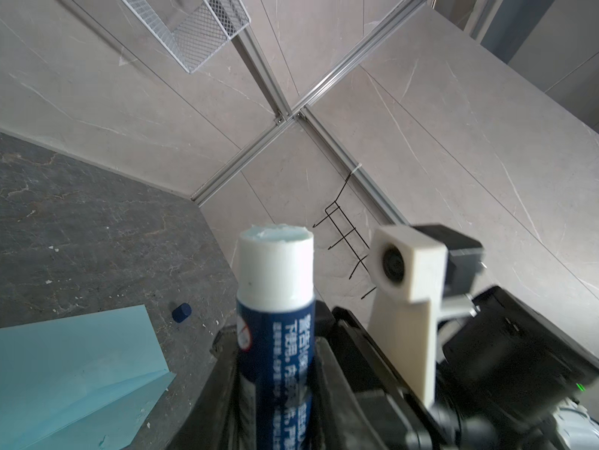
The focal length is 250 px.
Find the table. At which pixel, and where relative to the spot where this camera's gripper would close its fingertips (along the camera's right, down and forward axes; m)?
(34, 218), offset (-0.372, -0.055, 0.231)

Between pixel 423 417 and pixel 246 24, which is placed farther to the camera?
pixel 246 24

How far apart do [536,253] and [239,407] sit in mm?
799

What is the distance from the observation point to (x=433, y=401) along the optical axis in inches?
5.75

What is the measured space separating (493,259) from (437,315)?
2.160 ft

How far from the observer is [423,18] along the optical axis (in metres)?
0.771

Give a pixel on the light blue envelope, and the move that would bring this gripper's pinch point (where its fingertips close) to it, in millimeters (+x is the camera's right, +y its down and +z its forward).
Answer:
(50,374), offset (-259, 104, 158)

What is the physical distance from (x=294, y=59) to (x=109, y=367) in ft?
2.411

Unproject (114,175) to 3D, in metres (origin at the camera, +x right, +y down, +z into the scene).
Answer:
(-0.425, -0.107, 0.533)

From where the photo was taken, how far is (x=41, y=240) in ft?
1.050

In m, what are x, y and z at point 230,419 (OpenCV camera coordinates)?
(-0.019, 0.048, 0.068)

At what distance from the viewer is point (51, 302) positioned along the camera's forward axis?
29.2 centimetres

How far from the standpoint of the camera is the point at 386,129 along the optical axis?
0.762 m

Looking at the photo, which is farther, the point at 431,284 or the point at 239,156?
the point at 239,156

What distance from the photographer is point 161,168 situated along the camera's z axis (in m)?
0.666

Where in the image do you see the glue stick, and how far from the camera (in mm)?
(274,311), 66 mm

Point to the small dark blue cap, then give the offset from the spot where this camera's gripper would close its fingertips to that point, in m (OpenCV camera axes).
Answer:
(181, 311), offset (-0.209, 0.102, 0.355)

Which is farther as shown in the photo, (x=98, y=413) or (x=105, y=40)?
(x=105, y=40)

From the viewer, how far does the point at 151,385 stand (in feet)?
1.129

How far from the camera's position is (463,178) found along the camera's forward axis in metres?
0.697

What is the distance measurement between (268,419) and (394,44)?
96.3 centimetres
